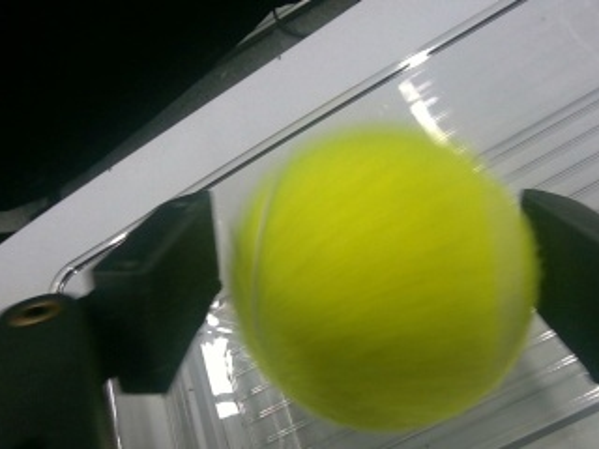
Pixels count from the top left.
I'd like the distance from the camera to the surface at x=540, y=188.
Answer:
16 centimetres
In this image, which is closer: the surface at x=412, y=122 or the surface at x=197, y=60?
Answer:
the surface at x=412, y=122
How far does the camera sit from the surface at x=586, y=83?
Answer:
17 centimetres
